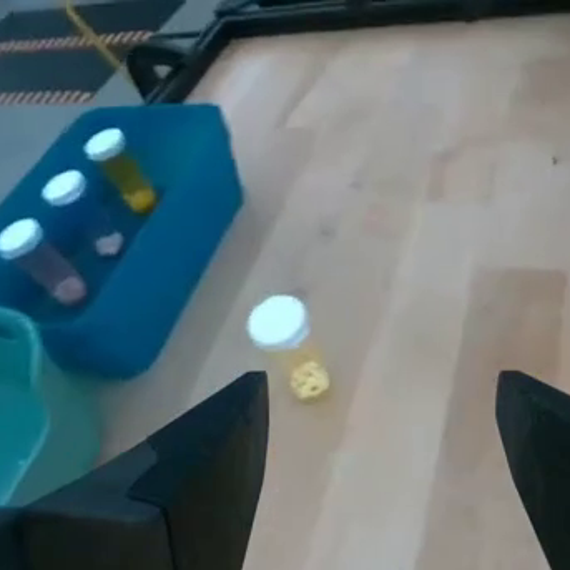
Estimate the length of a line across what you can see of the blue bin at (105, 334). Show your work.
Physical span ~ 13.6 cm
Edge pixels: (28, 174), (202, 271)
Span in the image = sqrt((202 - 28)**2 + (271 - 174)**2) = 199 px
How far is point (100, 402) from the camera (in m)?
0.31
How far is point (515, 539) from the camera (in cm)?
21.9
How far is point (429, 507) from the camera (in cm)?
23.4
